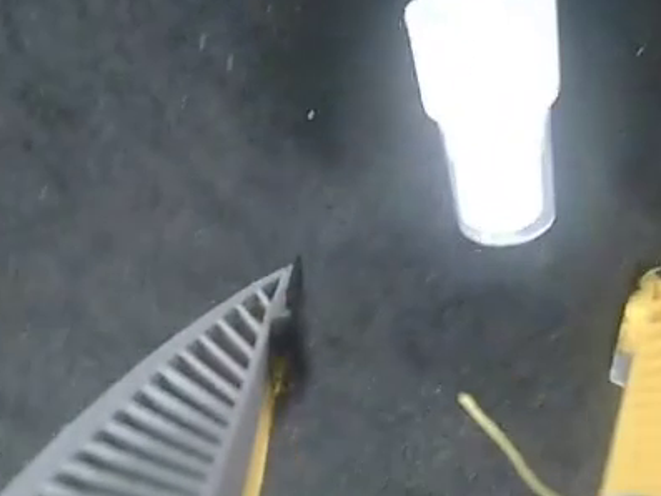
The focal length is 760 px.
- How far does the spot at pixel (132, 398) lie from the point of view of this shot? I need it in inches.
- Somewhere near 4.1 in.
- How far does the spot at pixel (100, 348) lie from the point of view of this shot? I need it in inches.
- Somewhere near 7.1 in.
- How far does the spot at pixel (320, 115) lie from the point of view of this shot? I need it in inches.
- Somewhere near 5.8 in.
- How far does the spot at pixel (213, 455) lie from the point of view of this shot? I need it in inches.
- Somewhere near 3.8 in.
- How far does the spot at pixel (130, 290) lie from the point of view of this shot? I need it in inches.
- Somewhere near 6.8 in.
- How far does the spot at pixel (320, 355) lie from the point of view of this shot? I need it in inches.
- Somewhere near 6.8 in.
